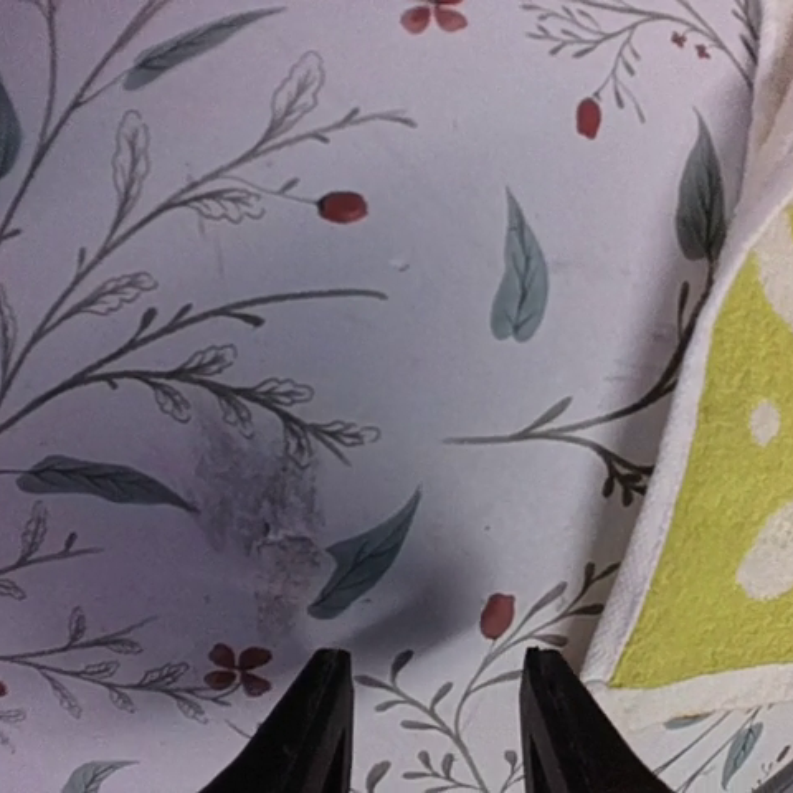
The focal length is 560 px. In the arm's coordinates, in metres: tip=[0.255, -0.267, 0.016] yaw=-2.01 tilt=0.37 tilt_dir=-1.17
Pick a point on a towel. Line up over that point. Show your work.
Towel: pixel (762, 587)
Spot straight below the gripper: (421, 634)
Gap right in the image ~ 0.085 m
Gap up in the image ~ -0.003 m
Image right, in the arm's axes = (cos(yaw), sin(yaw)) = (cos(-2.01), sin(-2.01)) = (-0.425, -0.905)
Image up, in the arm's axes = (-sin(yaw), cos(yaw)) = (0.905, -0.425)
Move = gap right * image right + gap up * image up = 0.085 * (-0.425, -0.905) + (-0.003) * (0.905, -0.425) = (-0.039, -0.076) m
Target = tip + move = (0.255, -0.267) + (-0.039, -0.076) = (0.216, -0.343) m
Distance to move = sqrt((-0.039)**2 + (-0.076)**2) = 0.085 m
Lined up to begin with (within 0.02 m)? 0.085 >= 0.02, so no
